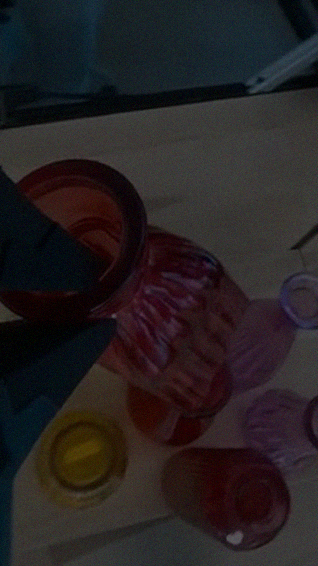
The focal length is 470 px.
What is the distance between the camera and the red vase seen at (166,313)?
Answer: about 4.8 in
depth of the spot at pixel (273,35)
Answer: about 69.1 in
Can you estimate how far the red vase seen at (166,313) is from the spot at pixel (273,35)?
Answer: about 76.7 in
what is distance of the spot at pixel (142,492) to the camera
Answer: about 14.1 in
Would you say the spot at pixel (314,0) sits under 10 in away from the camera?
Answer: no
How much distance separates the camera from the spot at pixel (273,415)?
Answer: about 13.1 in
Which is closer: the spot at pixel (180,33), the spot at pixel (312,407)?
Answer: the spot at pixel (312,407)
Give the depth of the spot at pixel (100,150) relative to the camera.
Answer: about 19.9 in
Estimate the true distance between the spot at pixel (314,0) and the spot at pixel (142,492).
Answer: about 26.2 in
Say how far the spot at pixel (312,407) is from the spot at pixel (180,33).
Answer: about 66.9 in
